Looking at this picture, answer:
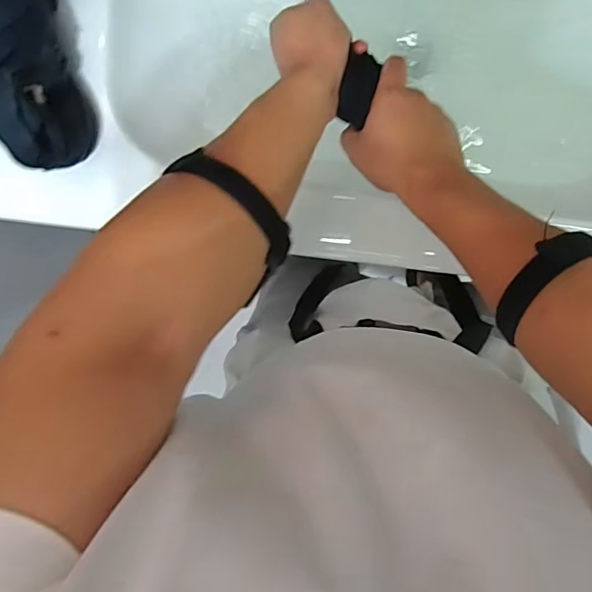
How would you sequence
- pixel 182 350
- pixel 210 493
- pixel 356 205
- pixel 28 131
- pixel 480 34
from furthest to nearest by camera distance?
1. pixel 356 205
2. pixel 480 34
3. pixel 28 131
4. pixel 182 350
5. pixel 210 493

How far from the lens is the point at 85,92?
1.770 feet

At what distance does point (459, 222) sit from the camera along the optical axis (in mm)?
337

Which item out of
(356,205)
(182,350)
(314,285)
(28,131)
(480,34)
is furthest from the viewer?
(356,205)

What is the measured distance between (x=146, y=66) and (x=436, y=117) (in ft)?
1.114

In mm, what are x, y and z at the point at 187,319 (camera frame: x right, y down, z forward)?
(-57, 10, 302)

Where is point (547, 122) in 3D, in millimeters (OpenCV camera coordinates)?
(297, -206, 533)

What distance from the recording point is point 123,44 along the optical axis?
1.763 ft

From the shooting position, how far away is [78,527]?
0.731ft

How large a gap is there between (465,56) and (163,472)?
1.751 feet

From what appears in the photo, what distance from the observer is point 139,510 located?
0.226 meters

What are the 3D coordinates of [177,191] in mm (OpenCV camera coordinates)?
(-68, -66, 318)

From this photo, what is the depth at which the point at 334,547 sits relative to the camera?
21.1 centimetres

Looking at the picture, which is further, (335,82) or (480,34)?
(480,34)

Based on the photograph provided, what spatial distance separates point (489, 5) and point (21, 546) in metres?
0.604

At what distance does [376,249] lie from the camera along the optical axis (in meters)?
0.751

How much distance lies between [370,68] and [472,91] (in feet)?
0.606

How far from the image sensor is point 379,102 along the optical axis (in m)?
0.404

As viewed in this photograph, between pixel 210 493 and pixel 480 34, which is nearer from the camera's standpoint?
pixel 210 493

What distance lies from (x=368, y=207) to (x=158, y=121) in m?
0.311

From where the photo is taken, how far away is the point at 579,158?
52.4 cm

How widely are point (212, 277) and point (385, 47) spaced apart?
0.424 meters

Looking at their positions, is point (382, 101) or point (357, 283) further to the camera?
point (357, 283)
